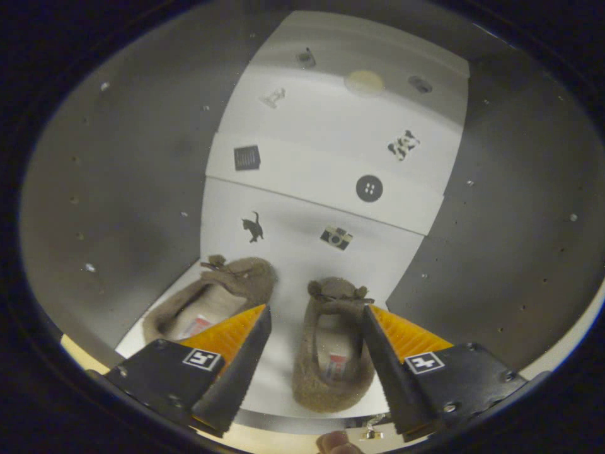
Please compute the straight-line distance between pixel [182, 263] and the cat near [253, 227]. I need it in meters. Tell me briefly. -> Going straight from pixel [182, 263] to the cat near [253, 227] covers 0.13 m.
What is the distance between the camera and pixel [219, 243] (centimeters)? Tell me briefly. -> From where the picture was taken, pixel [219, 243] is about 30 cm away.
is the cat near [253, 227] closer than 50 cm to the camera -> yes
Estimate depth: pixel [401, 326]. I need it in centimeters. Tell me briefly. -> In camera coordinates, pixel [401, 326] has a depth of 10 cm.
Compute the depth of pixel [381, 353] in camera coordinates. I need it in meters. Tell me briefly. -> Pixel [381, 353] is at a depth of 0.08 m.
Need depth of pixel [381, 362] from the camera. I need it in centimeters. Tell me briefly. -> The camera sees pixel [381, 362] at a depth of 8 cm.
